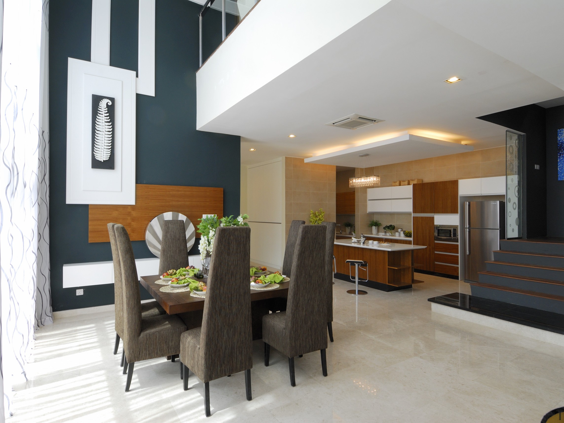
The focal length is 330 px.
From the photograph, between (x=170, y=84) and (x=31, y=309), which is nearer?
(x=31, y=309)

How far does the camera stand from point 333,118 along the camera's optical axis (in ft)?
15.4

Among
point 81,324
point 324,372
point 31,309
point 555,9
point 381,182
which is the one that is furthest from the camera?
point 381,182

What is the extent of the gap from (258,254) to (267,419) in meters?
6.80

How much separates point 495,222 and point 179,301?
6.02 m

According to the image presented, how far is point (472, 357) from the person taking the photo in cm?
310

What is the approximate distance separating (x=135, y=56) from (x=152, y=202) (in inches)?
84.8

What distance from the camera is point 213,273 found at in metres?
2.13

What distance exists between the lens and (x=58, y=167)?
4491 mm

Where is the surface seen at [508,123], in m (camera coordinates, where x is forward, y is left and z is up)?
(4.78, -3.30, 1.29)

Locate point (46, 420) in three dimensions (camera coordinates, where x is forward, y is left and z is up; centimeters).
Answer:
(224, 154, -137)

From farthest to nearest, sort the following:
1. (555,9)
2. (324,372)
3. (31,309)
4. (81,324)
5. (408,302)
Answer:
1. (408,302)
2. (81,324)
3. (31,309)
4. (324,372)
5. (555,9)

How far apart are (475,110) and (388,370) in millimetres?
3384

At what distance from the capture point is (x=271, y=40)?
10.9ft

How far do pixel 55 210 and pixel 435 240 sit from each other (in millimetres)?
6896

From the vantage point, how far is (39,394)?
8.48ft

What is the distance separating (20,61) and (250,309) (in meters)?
2.66

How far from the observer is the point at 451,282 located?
6.52 metres

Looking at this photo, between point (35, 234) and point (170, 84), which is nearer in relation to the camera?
point (35, 234)

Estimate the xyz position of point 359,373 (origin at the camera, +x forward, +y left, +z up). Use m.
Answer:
(2.80, -0.66, -1.37)

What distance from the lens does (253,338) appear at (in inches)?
136

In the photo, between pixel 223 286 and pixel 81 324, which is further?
pixel 81 324

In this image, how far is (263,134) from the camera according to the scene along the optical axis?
5.73 metres
